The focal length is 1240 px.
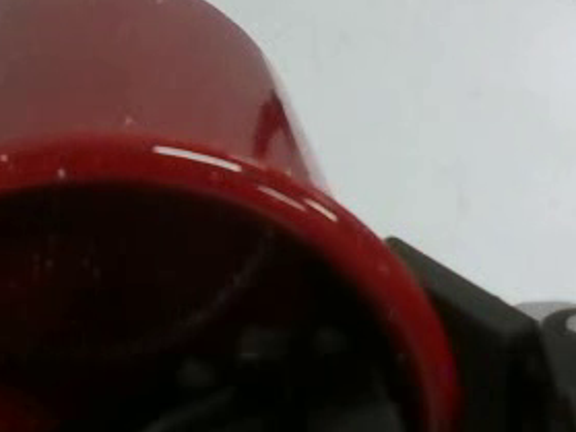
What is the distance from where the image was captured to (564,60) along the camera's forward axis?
567 millimetres

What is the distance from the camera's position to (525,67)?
1.839ft

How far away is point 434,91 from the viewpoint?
543 millimetres

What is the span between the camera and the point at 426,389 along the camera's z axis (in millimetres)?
157

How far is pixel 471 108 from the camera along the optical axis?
541 millimetres

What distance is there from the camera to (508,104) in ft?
1.788

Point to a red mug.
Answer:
(120,91)

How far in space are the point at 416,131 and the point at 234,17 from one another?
0.313 feet

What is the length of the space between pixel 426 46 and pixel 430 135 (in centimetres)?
5.2

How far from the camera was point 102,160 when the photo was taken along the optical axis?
0.135 meters

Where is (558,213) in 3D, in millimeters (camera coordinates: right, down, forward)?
(107, -1, 514)

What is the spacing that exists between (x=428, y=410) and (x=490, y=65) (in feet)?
1.362

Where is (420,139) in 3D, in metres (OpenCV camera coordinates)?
(0.054, -0.032, 0.525)

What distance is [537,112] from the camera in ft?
1.789
